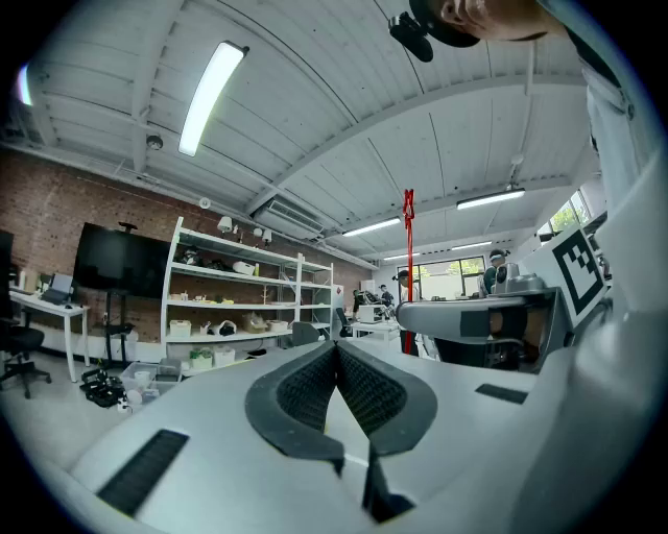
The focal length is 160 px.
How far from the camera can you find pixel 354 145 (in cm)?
168.1

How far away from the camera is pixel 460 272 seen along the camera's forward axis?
5349 mm

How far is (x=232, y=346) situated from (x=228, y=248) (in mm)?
1673

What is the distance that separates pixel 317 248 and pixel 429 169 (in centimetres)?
323.7

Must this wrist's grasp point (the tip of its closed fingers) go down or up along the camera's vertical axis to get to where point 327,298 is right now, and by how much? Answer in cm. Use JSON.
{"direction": "down", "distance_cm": 78.6}

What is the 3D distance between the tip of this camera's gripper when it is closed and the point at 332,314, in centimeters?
366.1

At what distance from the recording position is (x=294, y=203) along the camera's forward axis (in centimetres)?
295.3

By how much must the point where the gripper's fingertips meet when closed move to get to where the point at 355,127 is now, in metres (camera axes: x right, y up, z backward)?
(0.231, 1.531, -1.268)

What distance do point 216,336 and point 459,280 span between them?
755.3cm

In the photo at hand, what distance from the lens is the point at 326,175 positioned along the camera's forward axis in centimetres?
223.1

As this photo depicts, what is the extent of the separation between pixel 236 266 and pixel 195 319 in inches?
43.48

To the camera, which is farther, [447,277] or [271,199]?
[447,277]

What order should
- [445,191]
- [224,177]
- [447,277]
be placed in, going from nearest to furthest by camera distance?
[224,177] → [445,191] → [447,277]

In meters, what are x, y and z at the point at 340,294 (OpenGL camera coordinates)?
(0.196, -0.786, -4.039)

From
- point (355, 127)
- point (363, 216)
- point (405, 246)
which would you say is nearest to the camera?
point (355, 127)

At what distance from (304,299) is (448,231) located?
4.358m

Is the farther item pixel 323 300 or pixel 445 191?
pixel 323 300

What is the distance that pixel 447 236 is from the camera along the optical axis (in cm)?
409.2

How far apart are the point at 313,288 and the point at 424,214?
3064 mm

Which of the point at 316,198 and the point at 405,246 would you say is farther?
the point at 405,246

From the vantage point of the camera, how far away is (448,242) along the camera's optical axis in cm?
431.4

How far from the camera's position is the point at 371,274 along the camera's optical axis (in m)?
7.311

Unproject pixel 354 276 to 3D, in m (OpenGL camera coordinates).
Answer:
(0.819, -0.486, -6.065)

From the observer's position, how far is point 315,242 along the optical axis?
418.6 centimetres

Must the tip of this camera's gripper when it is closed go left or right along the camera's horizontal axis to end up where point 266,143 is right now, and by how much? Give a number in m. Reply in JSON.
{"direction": "left", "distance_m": 0.834}

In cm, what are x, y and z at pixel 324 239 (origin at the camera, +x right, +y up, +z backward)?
(-24.2, 66.6, -412.7)

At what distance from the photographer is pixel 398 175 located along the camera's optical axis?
214.9 cm
